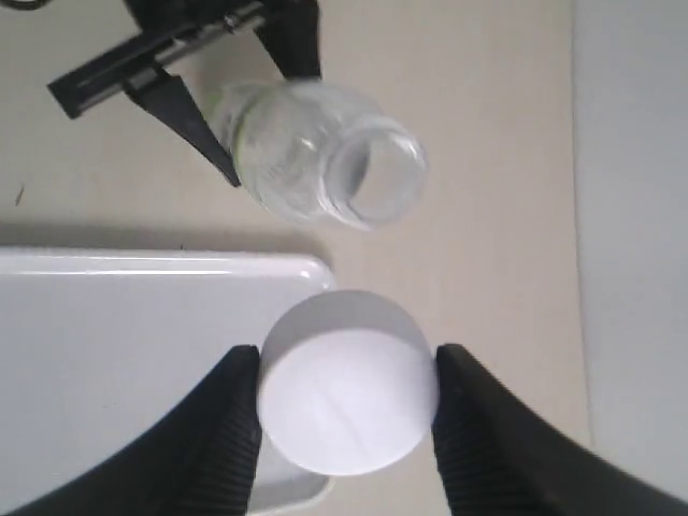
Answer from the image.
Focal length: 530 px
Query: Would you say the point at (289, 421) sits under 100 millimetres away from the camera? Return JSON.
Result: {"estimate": true}
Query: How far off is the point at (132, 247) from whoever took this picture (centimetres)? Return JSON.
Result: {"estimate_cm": 36.9}
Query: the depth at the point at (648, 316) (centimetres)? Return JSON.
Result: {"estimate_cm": 46.3}
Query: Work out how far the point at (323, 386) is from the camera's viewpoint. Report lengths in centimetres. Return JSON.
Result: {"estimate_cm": 10.1}
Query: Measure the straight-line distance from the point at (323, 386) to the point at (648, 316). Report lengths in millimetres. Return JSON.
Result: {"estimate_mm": 453}
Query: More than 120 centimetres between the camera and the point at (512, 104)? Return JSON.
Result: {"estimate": false}
